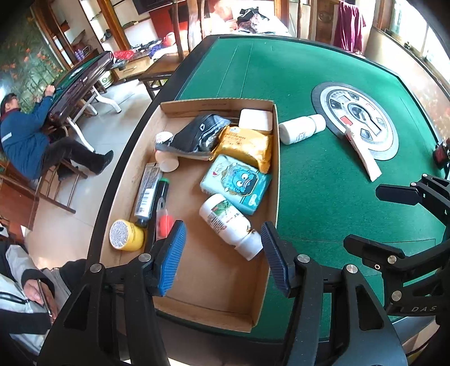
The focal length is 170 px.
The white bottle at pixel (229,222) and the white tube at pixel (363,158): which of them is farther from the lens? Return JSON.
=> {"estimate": "white tube"}
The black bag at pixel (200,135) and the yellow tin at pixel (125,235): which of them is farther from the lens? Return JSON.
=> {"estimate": "black bag"}
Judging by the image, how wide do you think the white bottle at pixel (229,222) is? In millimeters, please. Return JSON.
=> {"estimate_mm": 34}
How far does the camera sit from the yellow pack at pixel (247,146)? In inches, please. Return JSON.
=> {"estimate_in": 8.4}
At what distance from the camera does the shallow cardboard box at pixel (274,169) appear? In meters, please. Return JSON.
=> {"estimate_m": 0.200}
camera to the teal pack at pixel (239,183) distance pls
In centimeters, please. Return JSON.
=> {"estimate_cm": 20.3}
